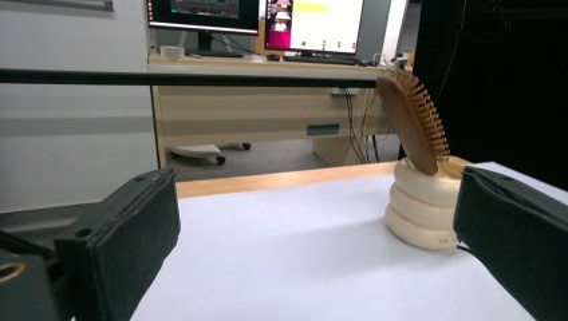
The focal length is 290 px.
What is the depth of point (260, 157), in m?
2.208
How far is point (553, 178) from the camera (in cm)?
121.5
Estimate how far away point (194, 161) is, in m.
2.048
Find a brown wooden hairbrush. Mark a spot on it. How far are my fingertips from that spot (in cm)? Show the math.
Where the fingertips would meet: at (309, 179), depth ≈ 11.4 cm
Brown wooden hairbrush: at (409, 107), depth ≈ 29.9 cm
Forward = object depth - fingertip depth = 29.9 - 11.4 = 18.5 cm
Right of the fingertips ≈ 11.9 cm
Down from the fingertips ≈ -6.2 cm
Straight-line distance = √(forward² + right² + down²) = √(18.5² + 11.9² + (-6.2)²) = 22.9 cm
